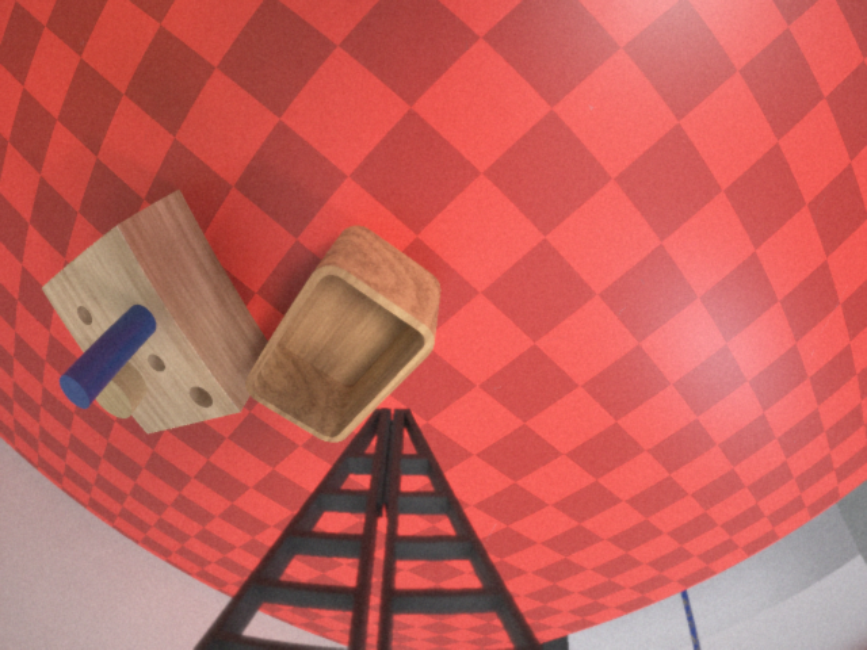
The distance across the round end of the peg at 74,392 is 0.017 meters.
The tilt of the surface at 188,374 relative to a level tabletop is 0 deg.
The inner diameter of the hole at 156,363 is 0.011 meters.
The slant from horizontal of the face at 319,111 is 0 deg.
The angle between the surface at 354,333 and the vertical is 90 deg.
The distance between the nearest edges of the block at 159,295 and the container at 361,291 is 0.007 meters.
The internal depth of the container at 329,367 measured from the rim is 0.041 meters.
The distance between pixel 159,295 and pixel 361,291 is 0.097 meters.
